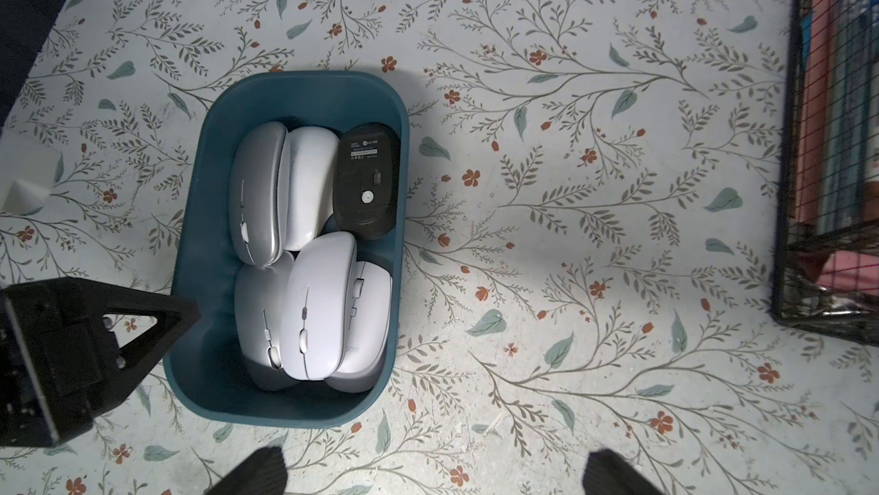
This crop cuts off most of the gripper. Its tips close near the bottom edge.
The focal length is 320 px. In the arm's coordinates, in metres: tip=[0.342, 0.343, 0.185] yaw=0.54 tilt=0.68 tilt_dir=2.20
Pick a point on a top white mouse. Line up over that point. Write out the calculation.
Top white mouse: pixel (317, 307)
Where the gripper would land: (457, 397)
Offset right in the image ≈ -0.100 m
Offset up in the image ≈ 0.062 m
Image right, in the arm's axes = (cos(yaw), sin(yaw)) = (cos(0.54), sin(0.54)) = (0.858, 0.514)
Image up, in the arm's axes = (-sin(yaw), cos(yaw)) = (-0.514, 0.858)
Move = offset right × image right + offset up × image up = -0.100 × (0.858, 0.514) + 0.062 × (-0.514, 0.858) = (-0.118, 0.002) m
Target = tip + move = (0.342, 0.343) + (-0.118, 0.002) = (0.224, 0.345) m
Distance to move = √((-0.118)² + 0.002²) = 0.118 m
Lined up before moving (within 0.02 m)? 0.118 ≥ 0.02, so no
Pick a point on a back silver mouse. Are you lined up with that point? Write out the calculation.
Back silver mouse: pixel (256, 192)
Where the gripper would land: (457, 397)
Offset right in the image ≈ -0.156 m
Offset up in the image ≈ 0.148 m
Image right, in the arm's axes = (cos(yaw), sin(yaw)) = (cos(0.54), sin(0.54)) = (0.858, 0.514)
Image up, in the arm's axes = (-sin(yaw), cos(yaw)) = (-0.514, 0.858)
Move = offset right × image right + offset up × image up = -0.156 × (0.858, 0.514) + 0.148 × (-0.514, 0.858) = (-0.210, 0.047) m
Target = tip + move = (0.342, 0.343) + (-0.210, 0.047) = (0.132, 0.390) m
Distance to move = √((-0.210)² + 0.047²) = 0.215 m
Lined up (within 0.02 m)? 0.215 ≥ 0.02, so no
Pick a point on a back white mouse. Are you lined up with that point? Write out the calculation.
Back white mouse: pixel (309, 187)
Where the gripper would land: (457, 397)
Offset right in the image ≈ -0.124 m
Offset up in the image ≈ 0.161 m
Image right, in the arm's axes = (cos(yaw), sin(yaw)) = (cos(0.54), sin(0.54)) = (0.858, 0.514)
Image up, in the arm's axes = (-sin(yaw), cos(yaw)) = (-0.514, 0.858)
Move = offset right × image right + offset up × image up = -0.124 × (0.858, 0.514) + 0.161 × (-0.514, 0.858) = (-0.189, 0.074) m
Target = tip + move = (0.342, 0.343) + (-0.189, 0.074) = (0.153, 0.417) m
Distance to move = √((-0.189)² + 0.074²) = 0.203 m
Lined up (within 0.02 m)? 0.203 ≥ 0.02, so no
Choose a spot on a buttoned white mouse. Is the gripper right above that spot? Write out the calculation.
Buttoned white mouse: pixel (371, 298)
Where the gripper would land: (457, 397)
Offset right in the image ≈ -0.066 m
Offset up in the image ≈ 0.072 m
Image right, in the arm's axes = (cos(yaw), sin(yaw)) = (cos(0.54), sin(0.54)) = (0.858, 0.514)
Image up, in the arm's axes = (-sin(yaw), cos(yaw)) = (-0.514, 0.858)
Move = offset right × image right + offset up × image up = -0.066 × (0.858, 0.514) + 0.072 × (-0.514, 0.858) = (-0.094, 0.028) m
Target = tip + move = (0.342, 0.343) + (-0.094, 0.028) = (0.248, 0.371) m
Distance to move = √((-0.094)² + 0.028²) = 0.098 m
Lined up (within 0.02 m)? 0.098 ≥ 0.02, so no
